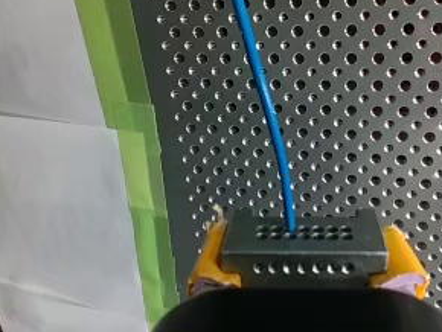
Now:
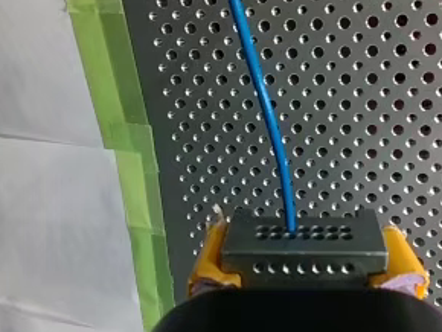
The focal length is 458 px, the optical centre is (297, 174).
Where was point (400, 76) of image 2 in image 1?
[407, 56]
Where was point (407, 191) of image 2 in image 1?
[412, 174]
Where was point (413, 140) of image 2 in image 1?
[419, 122]
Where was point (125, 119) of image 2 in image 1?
[128, 98]
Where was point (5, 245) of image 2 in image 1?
[7, 225]
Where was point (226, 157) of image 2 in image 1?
[229, 138]
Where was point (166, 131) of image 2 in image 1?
[169, 111]
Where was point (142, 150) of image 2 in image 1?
[145, 130]
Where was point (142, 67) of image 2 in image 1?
[145, 45]
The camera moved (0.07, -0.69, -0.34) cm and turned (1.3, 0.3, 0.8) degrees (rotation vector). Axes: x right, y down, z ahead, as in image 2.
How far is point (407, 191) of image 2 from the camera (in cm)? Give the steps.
Match in image 1: (412, 174)
Lens distortion: small
Without the rotation = (412, 174) rotated by (-1.3, -0.3, -0.8) degrees = (410, 183)
Shift in y = 183 - 191 = -8 px, too small to triangulate
Depth by eye ≈ 37.8 cm
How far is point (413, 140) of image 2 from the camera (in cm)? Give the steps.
Match in image 1: (419, 122)
Lens distortion: small
Without the rotation = (419, 122) rotated by (-1.3, -0.3, -0.8) degrees = (415, 131)
Shift in y = 131 - 140 = -9 px, too small to triangulate
Depth by eye ≈ 36.0 cm
